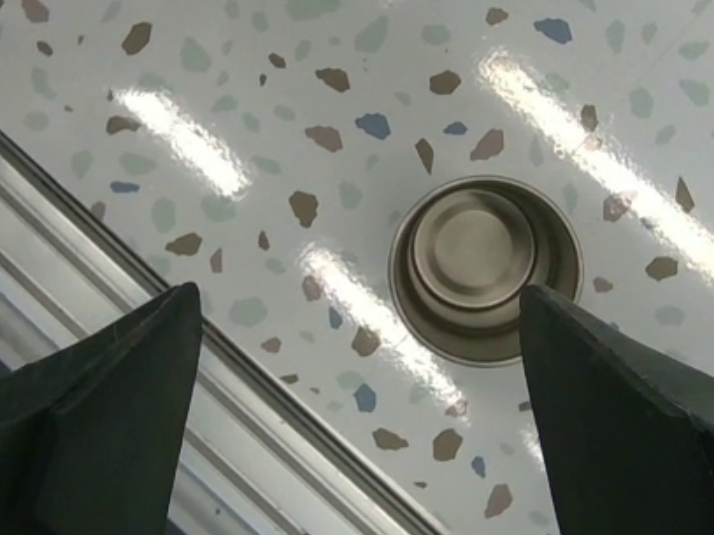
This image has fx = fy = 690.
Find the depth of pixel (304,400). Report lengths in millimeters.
Roughly 381 millimeters.

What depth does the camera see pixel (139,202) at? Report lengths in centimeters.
Pixel (139,202) sits about 37.6 centimeters away.

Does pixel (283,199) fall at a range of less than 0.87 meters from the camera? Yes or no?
yes

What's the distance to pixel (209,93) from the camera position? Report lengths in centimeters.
About 36.3 centimeters from the camera.

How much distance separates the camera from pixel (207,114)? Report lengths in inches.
14.4 inches or so.

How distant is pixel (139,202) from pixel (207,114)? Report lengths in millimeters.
Somewhere around 61 millimeters.

